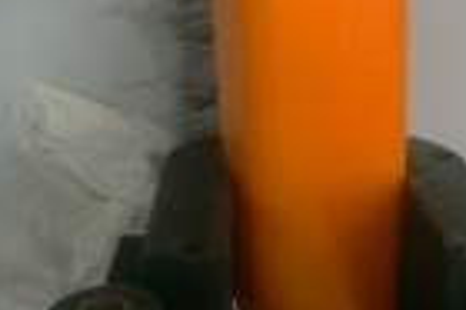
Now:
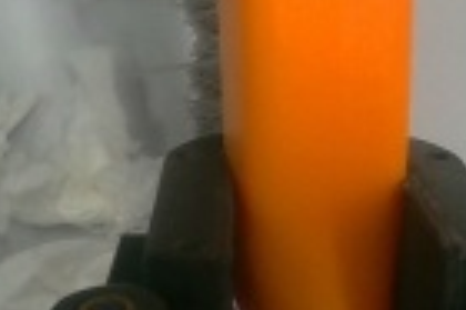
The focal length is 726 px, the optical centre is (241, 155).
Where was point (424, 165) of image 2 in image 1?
on the gripper
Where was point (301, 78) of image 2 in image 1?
moved
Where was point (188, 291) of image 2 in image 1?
on the gripper
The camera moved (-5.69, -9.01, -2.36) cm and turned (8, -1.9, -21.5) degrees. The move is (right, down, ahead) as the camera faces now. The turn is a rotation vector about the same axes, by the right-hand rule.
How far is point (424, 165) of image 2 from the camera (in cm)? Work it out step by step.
Same point in image 1: it moves with the camera, so can't triangulate
Depth by eye ≈ 9.6 cm
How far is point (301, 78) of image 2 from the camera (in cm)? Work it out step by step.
Same point in image 1: it moved, so can't triangulate
Depth by eye ≈ 8.6 cm
